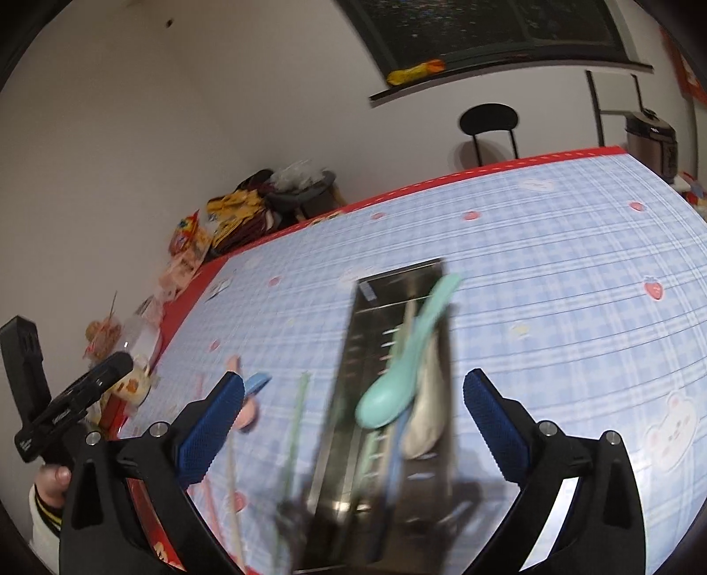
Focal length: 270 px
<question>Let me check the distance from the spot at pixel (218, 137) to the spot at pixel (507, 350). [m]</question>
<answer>Close to 1.530m.</answer>
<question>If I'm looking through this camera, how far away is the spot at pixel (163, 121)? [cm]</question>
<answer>That's 83.6cm.</answer>
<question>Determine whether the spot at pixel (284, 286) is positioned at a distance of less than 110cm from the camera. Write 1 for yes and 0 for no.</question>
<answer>1</answer>
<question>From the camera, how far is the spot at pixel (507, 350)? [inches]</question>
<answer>Estimated at 7.8in.</answer>
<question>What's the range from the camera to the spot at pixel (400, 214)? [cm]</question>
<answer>Roughly 45.2cm.</answer>
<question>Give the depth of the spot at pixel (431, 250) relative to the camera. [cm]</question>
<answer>Roughly 34.2cm from the viewpoint.</answer>
